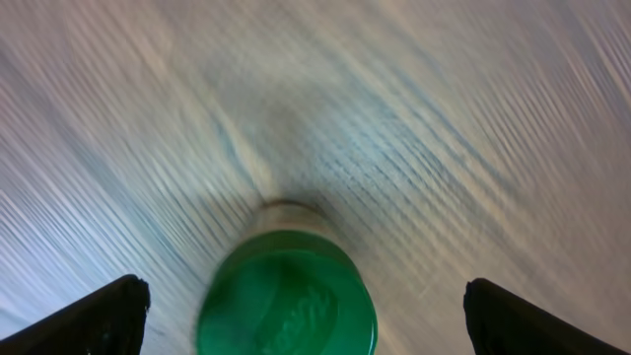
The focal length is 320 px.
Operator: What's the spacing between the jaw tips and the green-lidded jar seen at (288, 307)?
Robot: 0.7 in
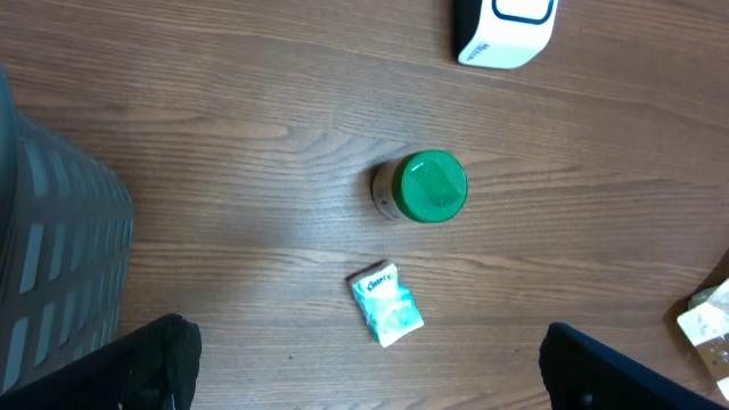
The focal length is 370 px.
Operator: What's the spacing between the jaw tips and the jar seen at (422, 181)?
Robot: 9.4 in
